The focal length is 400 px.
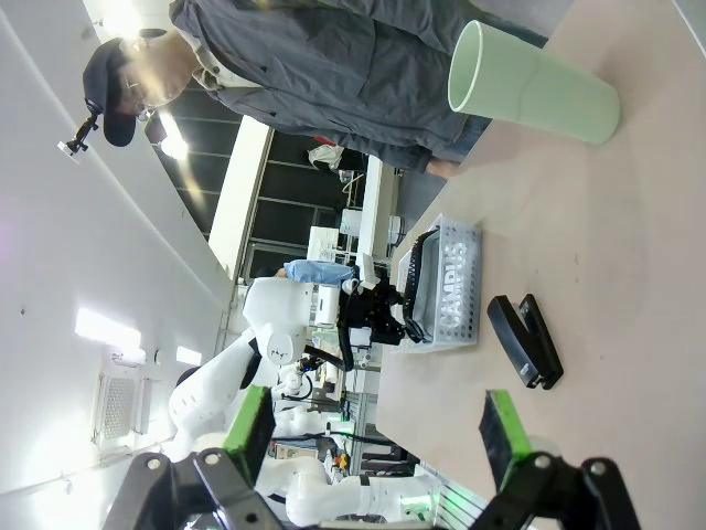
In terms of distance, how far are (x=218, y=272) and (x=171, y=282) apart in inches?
58.79

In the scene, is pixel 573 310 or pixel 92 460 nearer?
pixel 573 310

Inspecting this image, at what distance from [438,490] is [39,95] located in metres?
2.41

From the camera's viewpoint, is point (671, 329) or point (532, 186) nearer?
point (671, 329)

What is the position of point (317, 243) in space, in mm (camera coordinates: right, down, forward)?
(-532, -444, 5685)

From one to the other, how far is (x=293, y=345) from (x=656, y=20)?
2.365 ft

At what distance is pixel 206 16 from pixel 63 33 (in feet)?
5.57

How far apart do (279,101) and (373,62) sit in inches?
8.31

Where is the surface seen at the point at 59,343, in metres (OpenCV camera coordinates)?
(-1.786, 0.419, 1.933)

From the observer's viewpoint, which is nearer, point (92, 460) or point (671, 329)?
point (671, 329)

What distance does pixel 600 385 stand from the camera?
0.980 ft

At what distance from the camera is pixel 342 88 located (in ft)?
2.22

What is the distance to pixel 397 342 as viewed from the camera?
2.481 feet

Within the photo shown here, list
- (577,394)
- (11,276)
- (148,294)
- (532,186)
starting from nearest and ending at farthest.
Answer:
1. (577,394)
2. (532,186)
3. (11,276)
4. (148,294)

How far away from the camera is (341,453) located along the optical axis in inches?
91.52

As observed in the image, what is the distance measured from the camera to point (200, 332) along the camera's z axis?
4.64 meters

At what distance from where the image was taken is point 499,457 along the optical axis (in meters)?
0.10

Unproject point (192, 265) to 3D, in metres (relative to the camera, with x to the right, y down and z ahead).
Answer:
(-1.786, -0.099, 4.172)

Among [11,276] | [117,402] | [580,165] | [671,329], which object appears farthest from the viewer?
[117,402]

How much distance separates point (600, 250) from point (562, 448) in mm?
195

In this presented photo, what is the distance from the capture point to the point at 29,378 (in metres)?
1.64

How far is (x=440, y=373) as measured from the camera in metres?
0.73

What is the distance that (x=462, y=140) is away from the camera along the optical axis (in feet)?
2.55
